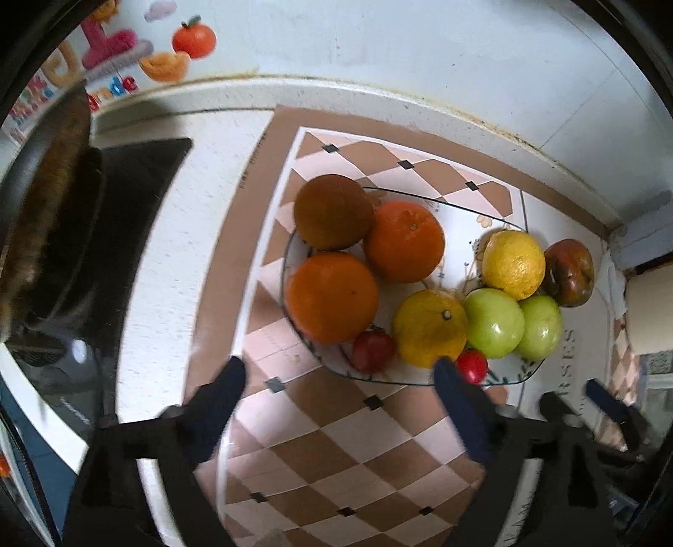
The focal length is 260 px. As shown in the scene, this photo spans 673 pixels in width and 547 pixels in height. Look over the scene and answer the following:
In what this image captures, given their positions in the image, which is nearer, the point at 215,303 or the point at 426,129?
the point at 215,303

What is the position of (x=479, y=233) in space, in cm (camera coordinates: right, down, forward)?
(13.7, -5.0, 21.9)

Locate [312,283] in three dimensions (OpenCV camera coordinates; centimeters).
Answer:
(-1.5, -0.1, 15.5)

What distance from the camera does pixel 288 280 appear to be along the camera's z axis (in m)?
0.19

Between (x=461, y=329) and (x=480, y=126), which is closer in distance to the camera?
(x=461, y=329)

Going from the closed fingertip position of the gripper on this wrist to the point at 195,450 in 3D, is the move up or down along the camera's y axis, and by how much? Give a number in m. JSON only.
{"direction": "down", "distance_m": 0.017}

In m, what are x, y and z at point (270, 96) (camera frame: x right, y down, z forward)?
(-0.081, -0.224, 0.240)

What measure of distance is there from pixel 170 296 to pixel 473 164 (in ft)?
1.19

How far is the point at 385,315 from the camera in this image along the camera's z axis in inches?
8.16

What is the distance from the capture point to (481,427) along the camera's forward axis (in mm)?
63

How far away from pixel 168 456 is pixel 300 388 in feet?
0.51

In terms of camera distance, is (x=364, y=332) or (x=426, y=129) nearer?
(x=364, y=332)

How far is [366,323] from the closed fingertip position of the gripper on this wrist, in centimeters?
4.3

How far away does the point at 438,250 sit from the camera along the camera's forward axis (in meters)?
0.18

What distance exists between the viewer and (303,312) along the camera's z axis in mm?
157

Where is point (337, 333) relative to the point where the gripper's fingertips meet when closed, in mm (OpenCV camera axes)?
(0, -5, 31)

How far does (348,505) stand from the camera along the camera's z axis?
0.567 feet

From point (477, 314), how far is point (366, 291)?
0.289 feet

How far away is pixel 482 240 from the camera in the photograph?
221 millimetres

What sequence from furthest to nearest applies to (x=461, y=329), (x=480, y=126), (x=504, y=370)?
1. (x=480, y=126)
2. (x=504, y=370)
3. (x=461, y=329)

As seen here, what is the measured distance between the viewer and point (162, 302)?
0.20 m

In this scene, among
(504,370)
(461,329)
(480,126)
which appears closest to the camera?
(461,329)

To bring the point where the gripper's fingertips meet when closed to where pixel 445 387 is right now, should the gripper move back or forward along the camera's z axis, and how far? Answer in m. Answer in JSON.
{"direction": "back", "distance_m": 0.041}

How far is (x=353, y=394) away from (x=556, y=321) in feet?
0.61

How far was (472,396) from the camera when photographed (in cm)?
7.6

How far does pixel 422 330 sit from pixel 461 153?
0.24 metres

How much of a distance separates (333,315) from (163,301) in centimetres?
16.8
